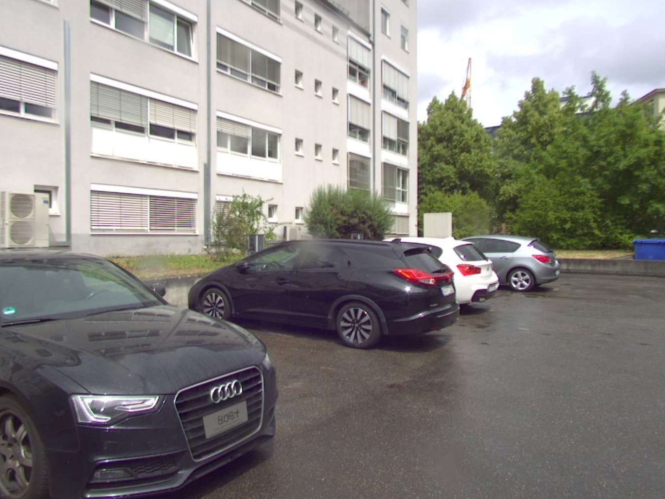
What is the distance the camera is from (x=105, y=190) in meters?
13.9

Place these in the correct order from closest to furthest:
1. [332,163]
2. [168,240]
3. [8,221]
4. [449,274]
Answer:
[449,274], [8,221], [168,240], [332,163]

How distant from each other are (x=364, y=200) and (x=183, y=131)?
22.3 feet

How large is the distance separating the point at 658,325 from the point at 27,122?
14.0m

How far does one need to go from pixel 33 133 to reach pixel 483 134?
38600mm

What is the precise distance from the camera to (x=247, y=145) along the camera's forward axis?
19.8 m

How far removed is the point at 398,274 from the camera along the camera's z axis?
21.5 feet

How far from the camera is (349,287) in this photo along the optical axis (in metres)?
6.79

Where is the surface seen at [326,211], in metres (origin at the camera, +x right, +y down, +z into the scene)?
(-0.24, -1.31, 17.49)

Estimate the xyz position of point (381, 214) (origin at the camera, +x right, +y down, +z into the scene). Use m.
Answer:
(1.74, -1.27, 18.56)

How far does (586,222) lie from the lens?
25.8 m

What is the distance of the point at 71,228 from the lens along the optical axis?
13.0 metres

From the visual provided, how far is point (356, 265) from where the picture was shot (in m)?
6.89

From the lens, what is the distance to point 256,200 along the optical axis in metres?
16.8

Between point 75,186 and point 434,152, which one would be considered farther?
point 434,152

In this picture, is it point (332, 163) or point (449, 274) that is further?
point (332, 163)

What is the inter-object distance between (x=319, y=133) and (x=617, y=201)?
15.2 m

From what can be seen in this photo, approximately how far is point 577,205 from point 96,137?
2216 centimetres

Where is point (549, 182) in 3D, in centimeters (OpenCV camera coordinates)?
(1141, -350, 2780)

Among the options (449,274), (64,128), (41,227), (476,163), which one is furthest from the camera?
(476,163)

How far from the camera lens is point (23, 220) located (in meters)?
11.3

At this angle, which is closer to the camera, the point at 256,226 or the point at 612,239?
the point at 256,226

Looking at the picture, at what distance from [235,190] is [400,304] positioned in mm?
13588
